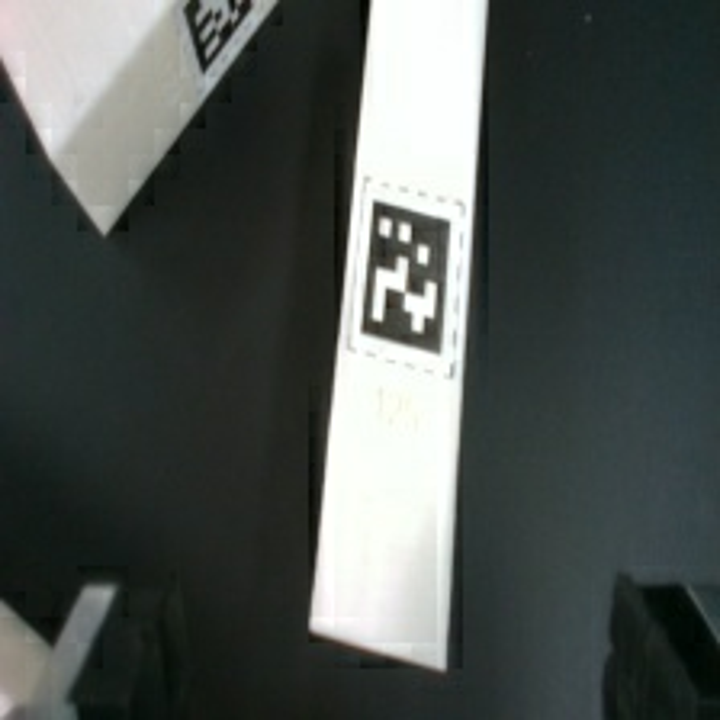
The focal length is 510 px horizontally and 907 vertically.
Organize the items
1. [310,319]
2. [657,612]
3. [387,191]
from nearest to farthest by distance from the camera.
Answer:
[657,612] → [387,191] → [310,319]

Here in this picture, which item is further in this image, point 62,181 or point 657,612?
point 62,181

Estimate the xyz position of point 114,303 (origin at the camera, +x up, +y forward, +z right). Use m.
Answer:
(0.008, 0.152, -0.075)

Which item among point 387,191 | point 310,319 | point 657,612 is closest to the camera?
point 657,612

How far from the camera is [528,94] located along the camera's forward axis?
0.169 meters

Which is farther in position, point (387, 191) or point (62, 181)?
point (62, 181)

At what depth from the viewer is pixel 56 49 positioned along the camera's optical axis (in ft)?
0.426

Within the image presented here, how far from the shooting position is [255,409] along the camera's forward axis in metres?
0.149

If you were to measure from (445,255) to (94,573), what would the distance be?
0.350 ft

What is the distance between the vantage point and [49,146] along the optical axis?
0.418 ft

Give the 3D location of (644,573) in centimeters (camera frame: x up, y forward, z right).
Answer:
(-3.6, 14.8, 8.1)

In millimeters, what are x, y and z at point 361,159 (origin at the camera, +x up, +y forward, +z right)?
(28, 130, -1)

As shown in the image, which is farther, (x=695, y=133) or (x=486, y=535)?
(x=695, y=133)

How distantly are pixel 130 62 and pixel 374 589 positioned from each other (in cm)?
9.9

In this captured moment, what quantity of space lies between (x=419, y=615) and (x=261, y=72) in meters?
0.109

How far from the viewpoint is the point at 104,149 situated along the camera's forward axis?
0.457ft

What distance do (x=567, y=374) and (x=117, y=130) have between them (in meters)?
0.136

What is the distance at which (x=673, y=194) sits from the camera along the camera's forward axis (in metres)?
0.166

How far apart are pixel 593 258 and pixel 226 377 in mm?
116

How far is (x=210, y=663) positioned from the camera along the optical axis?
0.453 ft

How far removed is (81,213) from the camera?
15.6 centimetres

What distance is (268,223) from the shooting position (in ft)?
0.518
